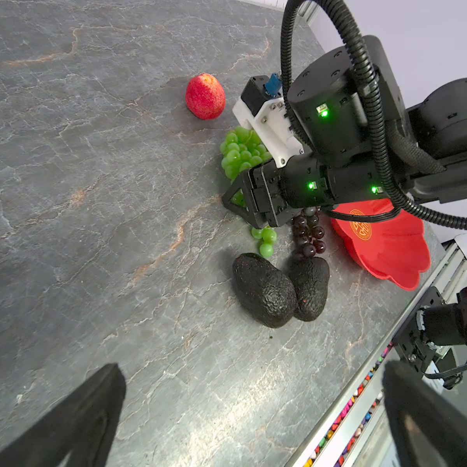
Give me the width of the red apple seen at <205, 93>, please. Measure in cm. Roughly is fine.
Close to 5 cm.
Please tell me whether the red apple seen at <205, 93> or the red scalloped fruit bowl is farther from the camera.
Farther: the red scalloped fruit bowl
